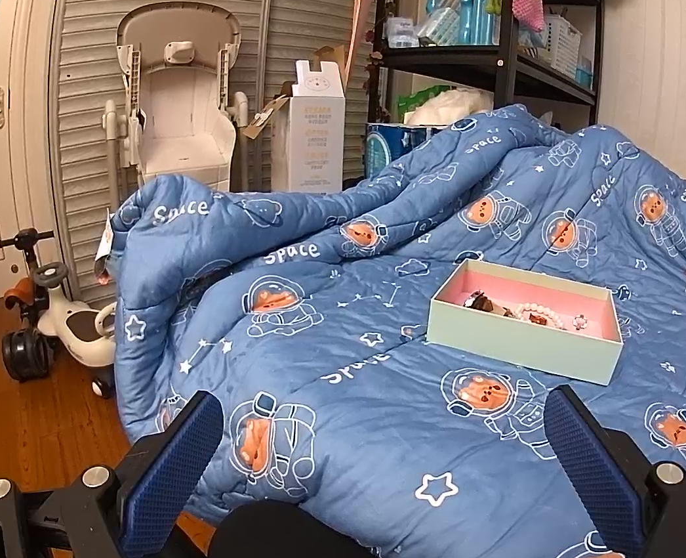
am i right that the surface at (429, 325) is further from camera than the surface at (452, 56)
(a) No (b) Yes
a
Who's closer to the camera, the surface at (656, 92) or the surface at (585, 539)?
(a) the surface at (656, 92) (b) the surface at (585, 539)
b
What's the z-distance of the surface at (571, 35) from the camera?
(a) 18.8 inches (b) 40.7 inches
b
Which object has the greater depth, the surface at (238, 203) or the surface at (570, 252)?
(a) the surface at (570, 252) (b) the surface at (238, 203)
a
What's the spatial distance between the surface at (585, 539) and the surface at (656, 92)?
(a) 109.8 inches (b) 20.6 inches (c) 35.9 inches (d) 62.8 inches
d
